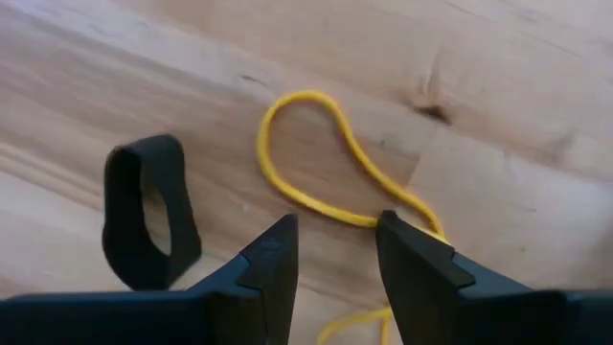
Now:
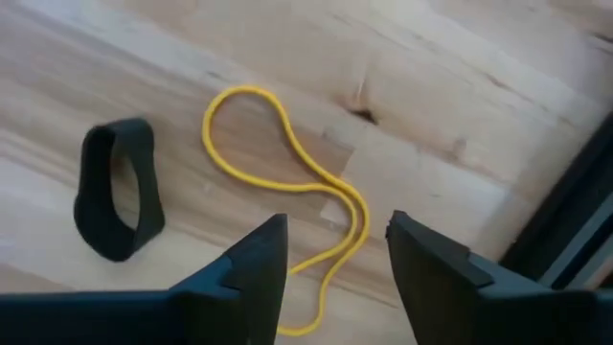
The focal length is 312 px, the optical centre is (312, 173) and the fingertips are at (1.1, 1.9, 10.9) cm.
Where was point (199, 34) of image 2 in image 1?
[231, 33]
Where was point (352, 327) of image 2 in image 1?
out of view
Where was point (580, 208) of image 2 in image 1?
out of view
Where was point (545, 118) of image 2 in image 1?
out of view
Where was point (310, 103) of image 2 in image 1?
[367, 103]
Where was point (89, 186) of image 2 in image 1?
[115, 212]
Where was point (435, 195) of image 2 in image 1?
[528, 208]
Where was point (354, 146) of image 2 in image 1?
[421, 153]
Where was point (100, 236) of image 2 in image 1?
[132, 262]
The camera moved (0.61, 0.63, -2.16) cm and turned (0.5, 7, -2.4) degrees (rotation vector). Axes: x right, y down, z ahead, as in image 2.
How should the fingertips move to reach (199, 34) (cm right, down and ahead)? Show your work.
Match in image 1: (231, 33)
Lens distortion: small
With the camera's turn undone = (231, 33) rotated by (-0.5, -7, 2.4) degrees = (195, 27)
Disparity in y = 27 − 34 = -7 px, too small to triangulate
Depth ≈ 11.1 cm
Right of the camera = (x − centre x) × depth ÷ focal length = (199 − 312) × 11.1 ÷ 312 = -4.0 cm
Down from the camera = (y − centre y) × depth ÷ focal length = (34 − 173) × 11.1 ÷ 312 = -4.9 cm
From the fingertips = (right, down, depth) − fingertips = (-4.0, -4.9, 11.1) − (1.1, 1.9, 10.9) = (-5.1, -6.8, 0.2) cm
Between the fingers? no
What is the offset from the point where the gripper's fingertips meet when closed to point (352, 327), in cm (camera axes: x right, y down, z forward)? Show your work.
Match in image 1: out of view, so can't triangulate
Depth ≈ 15.6 cm
Right of the camera = (x − centre x) × depth ÷ focal length = (352 − 312) × 15.6 ÷ 312 = 2.0 cm
Down from the camera = (y − centre y) × depth ÷ focal length = (327 − 173) × 15.6 ÷ 312 = 7.7 cm
From the fingertips = (right, down, depth) − fingertips = (2.0, 7.7, 15.6) − (1.1, 1.9, 10.9) = (0.9, 5.8, 4.7) cm
Between the fingers? no
